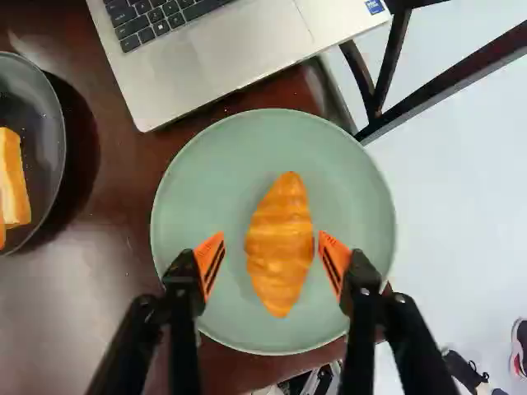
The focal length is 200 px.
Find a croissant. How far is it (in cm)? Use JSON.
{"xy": [280, 243], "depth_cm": 17.2}
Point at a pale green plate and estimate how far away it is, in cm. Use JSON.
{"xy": [190, 182], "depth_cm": 20.8}
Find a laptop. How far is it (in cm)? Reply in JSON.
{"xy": [206, 67], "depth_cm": 21.0}
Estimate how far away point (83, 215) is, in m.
0.22
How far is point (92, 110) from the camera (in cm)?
22.3
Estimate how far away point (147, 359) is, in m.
0.10
